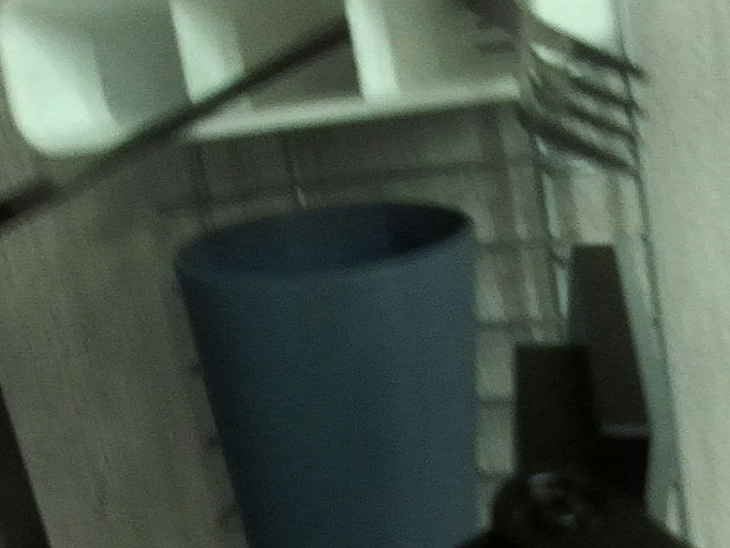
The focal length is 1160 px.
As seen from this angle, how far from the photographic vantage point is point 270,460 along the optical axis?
0.311m

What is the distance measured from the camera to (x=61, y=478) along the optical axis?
1.632 feet

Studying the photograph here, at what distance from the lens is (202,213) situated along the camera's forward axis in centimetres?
44.2

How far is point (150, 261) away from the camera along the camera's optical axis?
0.456 meters

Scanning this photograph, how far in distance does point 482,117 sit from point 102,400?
20.2 cm

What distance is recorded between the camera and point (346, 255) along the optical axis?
341 millimetres

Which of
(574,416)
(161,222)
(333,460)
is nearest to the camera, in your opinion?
(574,416)

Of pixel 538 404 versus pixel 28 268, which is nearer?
pixel 538 404

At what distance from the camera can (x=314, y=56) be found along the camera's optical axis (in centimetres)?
39.9

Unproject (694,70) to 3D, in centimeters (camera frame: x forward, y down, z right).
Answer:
(35.7, -6.4, 10.4)

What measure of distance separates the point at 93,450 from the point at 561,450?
39.9 centimetres

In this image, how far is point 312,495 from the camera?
0.309 m

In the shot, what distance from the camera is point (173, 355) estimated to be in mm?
462

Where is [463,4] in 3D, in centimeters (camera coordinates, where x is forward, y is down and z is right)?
(36.3, -8.4, 3.1)

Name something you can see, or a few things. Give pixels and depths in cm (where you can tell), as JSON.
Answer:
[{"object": "fork", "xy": [583, 97]}, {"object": "caddy", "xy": [276, 23]}, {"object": "cup", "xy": [339, 386], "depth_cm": 29.9}]

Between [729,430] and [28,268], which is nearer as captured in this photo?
[729,430]

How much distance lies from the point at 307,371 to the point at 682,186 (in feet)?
0.477

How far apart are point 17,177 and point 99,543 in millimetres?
155
